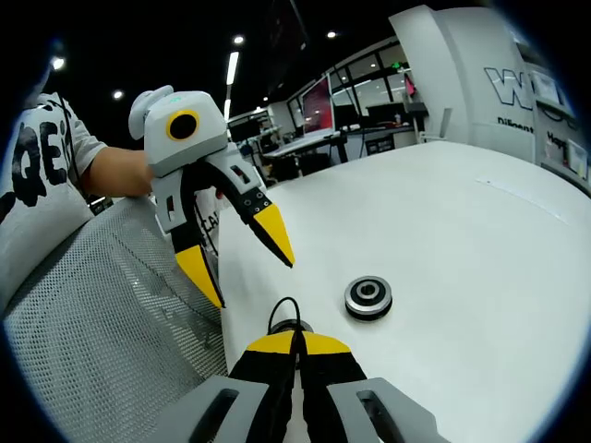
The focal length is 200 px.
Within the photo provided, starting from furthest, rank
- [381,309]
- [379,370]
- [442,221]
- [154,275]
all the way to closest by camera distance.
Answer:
[442,221] > [154,275] > [381,309] > [379,370]

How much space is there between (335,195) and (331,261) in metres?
0.204

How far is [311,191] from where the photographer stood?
17.97 inches

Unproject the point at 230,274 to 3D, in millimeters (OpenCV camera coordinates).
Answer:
(-95, 57, 262)

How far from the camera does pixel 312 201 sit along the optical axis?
399 mm

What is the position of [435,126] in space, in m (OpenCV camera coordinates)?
(1.394, -1.089, 1.398)

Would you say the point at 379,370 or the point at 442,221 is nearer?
the point at 379,370

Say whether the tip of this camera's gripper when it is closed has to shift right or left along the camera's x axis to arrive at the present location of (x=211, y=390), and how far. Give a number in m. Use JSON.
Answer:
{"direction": "left", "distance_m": 0.033}

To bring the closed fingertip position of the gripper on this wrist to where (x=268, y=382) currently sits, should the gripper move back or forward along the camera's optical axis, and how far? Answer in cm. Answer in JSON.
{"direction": "back", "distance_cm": 6.9}

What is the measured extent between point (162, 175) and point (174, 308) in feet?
0.480

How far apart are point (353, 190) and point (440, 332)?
0.327 meters

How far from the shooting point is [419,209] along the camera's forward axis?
25.9 cm

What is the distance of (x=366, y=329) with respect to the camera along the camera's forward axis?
0.462 feet

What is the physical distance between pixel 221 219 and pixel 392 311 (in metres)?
0.447

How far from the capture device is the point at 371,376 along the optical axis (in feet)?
0.346

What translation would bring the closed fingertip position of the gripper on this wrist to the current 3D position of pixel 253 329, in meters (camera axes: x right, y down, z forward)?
(-0.048, 0.032, 0.048)

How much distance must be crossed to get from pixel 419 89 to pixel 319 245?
2.306m

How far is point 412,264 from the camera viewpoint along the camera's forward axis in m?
0.181

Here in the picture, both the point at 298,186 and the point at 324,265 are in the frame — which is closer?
the point at 324,265

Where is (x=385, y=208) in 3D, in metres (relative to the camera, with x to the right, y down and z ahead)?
(0.142, -0.042, 0.294)

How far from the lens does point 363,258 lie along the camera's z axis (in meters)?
0.213

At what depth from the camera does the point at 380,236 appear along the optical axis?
0.237 metres

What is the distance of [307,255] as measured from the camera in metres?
0.251

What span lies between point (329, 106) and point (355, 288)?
60.3 centimetres

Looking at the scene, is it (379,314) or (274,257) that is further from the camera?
(274,257)

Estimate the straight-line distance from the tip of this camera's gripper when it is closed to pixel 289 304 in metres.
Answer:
0.067

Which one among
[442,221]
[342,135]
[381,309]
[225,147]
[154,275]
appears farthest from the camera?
[342,135]
